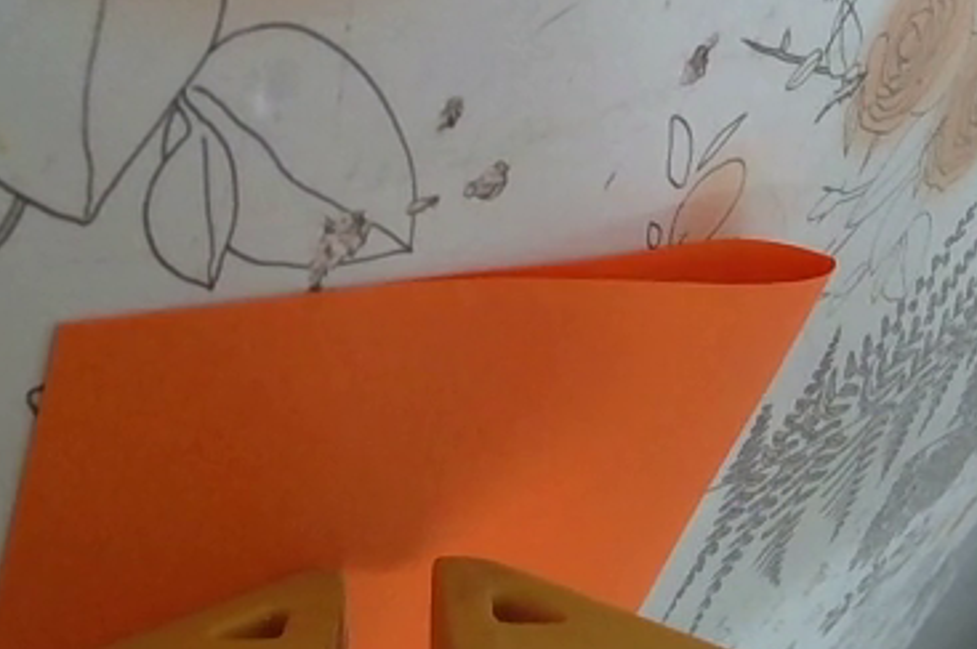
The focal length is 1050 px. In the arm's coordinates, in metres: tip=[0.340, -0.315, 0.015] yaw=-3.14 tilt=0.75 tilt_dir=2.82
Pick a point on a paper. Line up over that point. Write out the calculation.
Paper: at (379, 410)
Going straight down, the gripper lands at: (379, 605)
Error right in the image ~ 0.002 m
Error up in the image ~ 0.024 m
Image right, in the arm's axes = (cos(yaw), sin(yaw)) = (cos(-3.14), sin(-3.14)) = (-1.000, -0.002)
Image up, in the arm's axes = (-sin(yaw), cos(yaw)) = (0.002, -1.000)
Move = error right * image right + error up * image up = 0.002 * (-1.000, -0.002) + 0.024 * (0.002, -1.000) = (-0.002, -0.024) m
Target = tip + move = (0.340, -0.315) + (-0.002, -0.024) = (0.338, -0.339) m
Length of the move = sqrt((-0.002)**2 + (-0.024)**2) = 0.024 m
Lined up already (within 0.02 m)? 0.024 >= 0.02, so no
